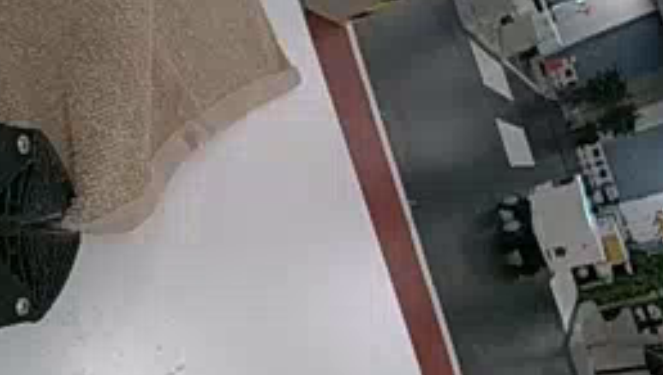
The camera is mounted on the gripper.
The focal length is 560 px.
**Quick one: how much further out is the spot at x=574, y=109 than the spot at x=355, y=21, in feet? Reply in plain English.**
How much farther the spot at x=574, y=109 is than the spot at x=355, y=21 from the camera: 33.0 ft.

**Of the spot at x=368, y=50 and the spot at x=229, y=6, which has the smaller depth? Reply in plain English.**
In the comparison between the spot at x=368, y=50 and the spot at x=229, y=6, the closer to the camera is the spot at x=229, y=6.

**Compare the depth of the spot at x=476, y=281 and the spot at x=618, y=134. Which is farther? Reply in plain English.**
Given the spot at x=476, y=281 and the spot at x=618, y=134, the farther one from the lens is the spot at x=618, y=134.

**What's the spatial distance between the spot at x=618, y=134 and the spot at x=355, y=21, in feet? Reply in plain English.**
A string stretched from the spot at x=618, y=134 to the spot at x=355, y=21 would measure 38.4 ft.

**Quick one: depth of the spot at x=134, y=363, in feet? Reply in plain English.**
The scene depth at the spot at x=134, y=363 is 0.7 ft.

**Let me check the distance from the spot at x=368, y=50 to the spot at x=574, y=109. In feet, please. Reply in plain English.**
In the real scene, the spot at x=368, y=50 and the spot at x=574, y=109 are separated by 37.1 ft, point to point.

